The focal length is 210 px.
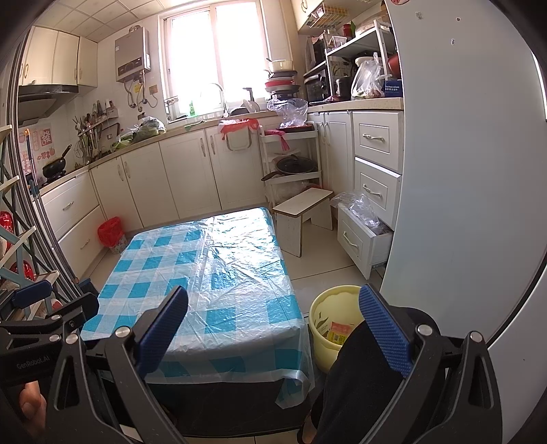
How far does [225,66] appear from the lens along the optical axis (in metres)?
1.544

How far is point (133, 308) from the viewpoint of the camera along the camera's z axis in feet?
1.195

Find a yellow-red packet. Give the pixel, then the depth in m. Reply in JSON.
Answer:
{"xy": [338, 333], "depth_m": 0.594}

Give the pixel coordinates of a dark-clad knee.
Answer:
(362,376)

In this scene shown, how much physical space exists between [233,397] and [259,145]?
4.816 feet

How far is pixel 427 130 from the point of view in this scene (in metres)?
0.301

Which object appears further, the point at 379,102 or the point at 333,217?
the point at 333,217

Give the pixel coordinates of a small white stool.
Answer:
(303, 213)

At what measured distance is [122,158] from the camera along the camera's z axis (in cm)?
127.7

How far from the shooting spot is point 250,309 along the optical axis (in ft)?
1.144

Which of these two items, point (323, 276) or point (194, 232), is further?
point (323, 276)

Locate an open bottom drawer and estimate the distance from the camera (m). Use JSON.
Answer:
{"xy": [362, 236], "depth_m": 0.784}

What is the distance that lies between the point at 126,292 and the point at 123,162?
1379mm

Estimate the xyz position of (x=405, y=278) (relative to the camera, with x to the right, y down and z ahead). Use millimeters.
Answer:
(353, 130, 471)

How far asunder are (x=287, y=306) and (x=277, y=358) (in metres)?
0.091

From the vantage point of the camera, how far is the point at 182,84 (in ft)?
5.189

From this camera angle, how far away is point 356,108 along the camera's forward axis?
72.3cm

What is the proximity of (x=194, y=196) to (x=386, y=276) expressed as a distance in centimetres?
142.6

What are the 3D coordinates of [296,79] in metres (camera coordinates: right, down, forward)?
(0.209, -1.379, 1.566)

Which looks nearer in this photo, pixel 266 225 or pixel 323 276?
pixel 266 225

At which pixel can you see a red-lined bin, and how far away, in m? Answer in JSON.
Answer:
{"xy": [111, 234], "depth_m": 1.312}

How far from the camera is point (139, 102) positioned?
147.9 centimetres
